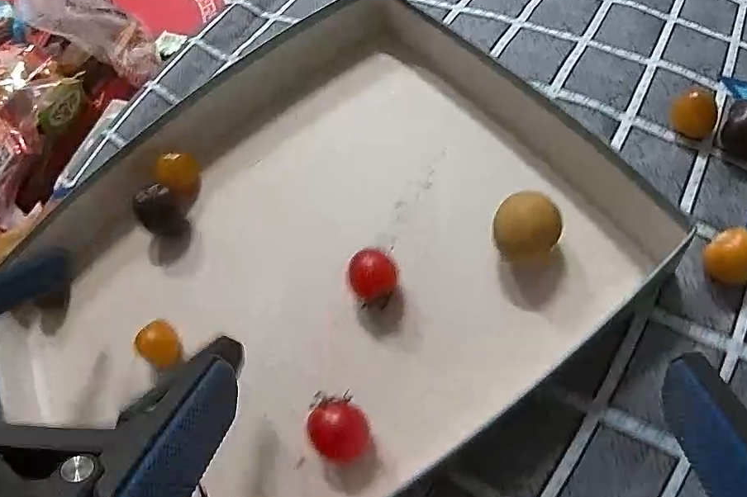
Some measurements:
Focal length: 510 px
The physical width of the tan round fruit at x=526, y=222 comes out to 0.025 metres.
Comparing the shallow white tray with the tan round fruit at x=526, y=222, the object at greater depth is the shallow white tray.
